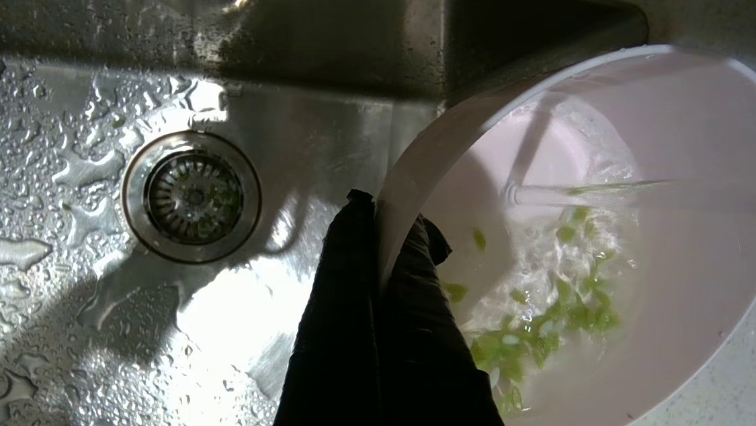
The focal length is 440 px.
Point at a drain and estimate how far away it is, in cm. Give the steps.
Position in the image: (189, 187)
Edges: (123, 197), (259, 197)
Apparent size = 259 - 123 = 136 px
Real size ~ 11.7 cm
Distance = focal length * real size / apparent size = 440 * 11.7 / 136 = 37.9 cm
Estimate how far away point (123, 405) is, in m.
0.402
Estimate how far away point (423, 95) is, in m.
0.412
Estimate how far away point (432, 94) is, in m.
0.408
